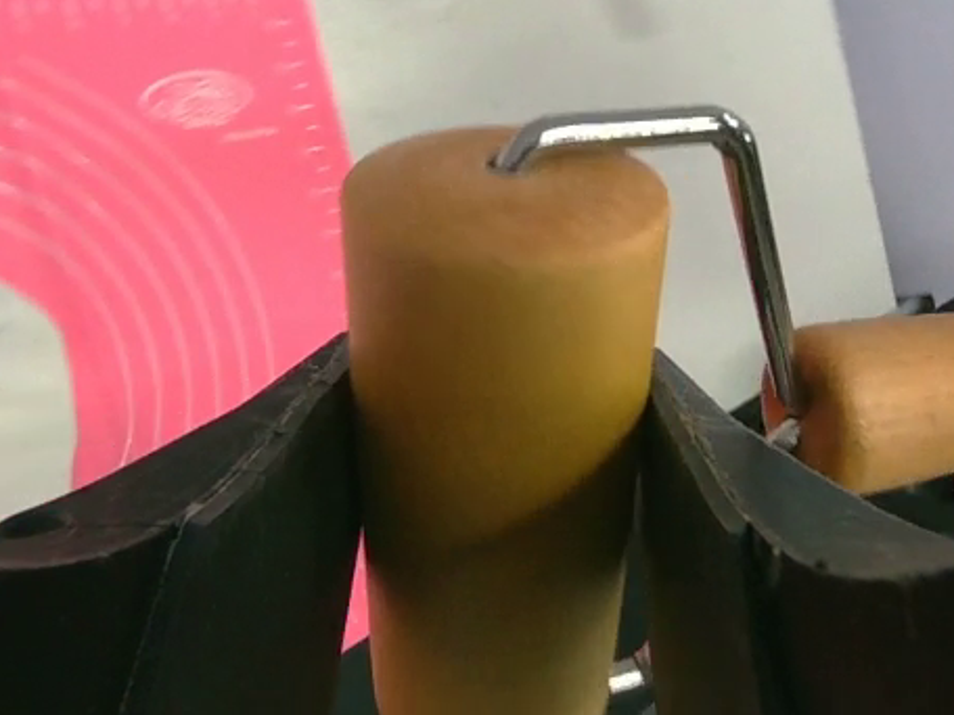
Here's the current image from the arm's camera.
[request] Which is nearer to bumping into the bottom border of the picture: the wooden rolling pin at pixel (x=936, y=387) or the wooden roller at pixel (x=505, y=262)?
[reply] the wooden rolling pin
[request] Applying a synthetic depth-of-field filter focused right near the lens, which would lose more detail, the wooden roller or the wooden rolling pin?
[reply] the wooden rolling pin
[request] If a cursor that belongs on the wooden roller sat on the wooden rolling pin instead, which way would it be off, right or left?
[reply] right
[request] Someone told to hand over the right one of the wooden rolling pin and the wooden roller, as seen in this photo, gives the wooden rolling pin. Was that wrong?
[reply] no
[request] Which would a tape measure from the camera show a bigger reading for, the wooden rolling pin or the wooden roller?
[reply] the wooden rolling pin
